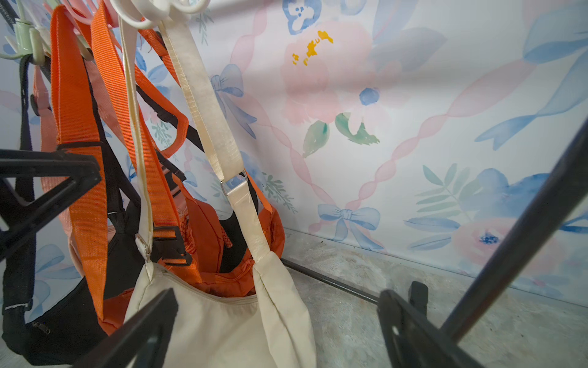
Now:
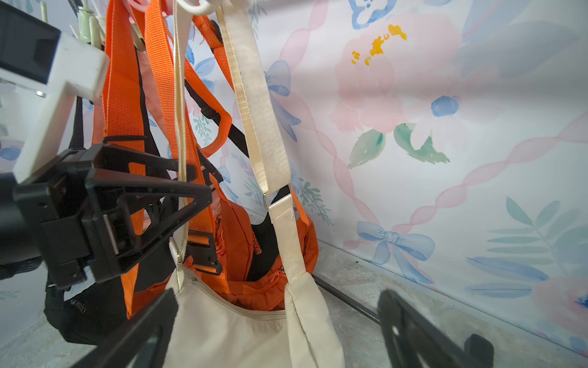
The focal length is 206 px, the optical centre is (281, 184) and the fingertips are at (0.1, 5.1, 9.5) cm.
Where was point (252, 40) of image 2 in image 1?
[194, 48]
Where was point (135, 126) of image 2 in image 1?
[90, 132]
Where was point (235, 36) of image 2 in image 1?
[177, 46]
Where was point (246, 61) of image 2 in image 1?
[190, 66]
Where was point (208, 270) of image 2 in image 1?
[178, 262]
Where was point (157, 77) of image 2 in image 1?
[108, 84]
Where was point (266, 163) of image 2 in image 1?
[219, 154]
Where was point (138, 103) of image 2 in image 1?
[91, 110]
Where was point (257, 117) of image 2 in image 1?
[205, 113]
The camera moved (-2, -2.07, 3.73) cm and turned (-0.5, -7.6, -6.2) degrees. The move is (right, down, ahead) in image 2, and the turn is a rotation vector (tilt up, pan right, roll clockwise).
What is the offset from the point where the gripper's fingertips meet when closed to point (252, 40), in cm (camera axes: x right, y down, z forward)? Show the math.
Match in image 1: (194, 48)
Lens distortion: small, but non-square pixels can throw off triangulation
Depth ~ 16.7 cm
Right of the camera ~ -2.3 cm
Down from the camera ~ -10.9 cm
Offset = (right, down, depth) - fingertips = (-2.3, -10.9, 16.7) - (0.1, 5.1, 9.5) = (-2.4, -16.0, 7.2) cm
Between the fingers? no
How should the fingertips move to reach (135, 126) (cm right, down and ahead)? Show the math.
Match in image 1: (90, 132)
Lens distortion: small
With the camera's turn undone = (90, 132) rotated by (0.5, 7.6, 6.2) degrees = (141, 118)
Parallax in y = 118 - 126 = -8 px, too small to triangulate
Depth ~ 24.4 cm
Right of the camera ~ -17.2 cm
Down from the camera ~ -6.4 cm
Offset = (right, down, depth) - fingertips = (-17.2, -6.4, 24.4) - (0.1, 5.1, 9.5) = (-17.3, -11.5, 14.9) cm
Between the fingers? no
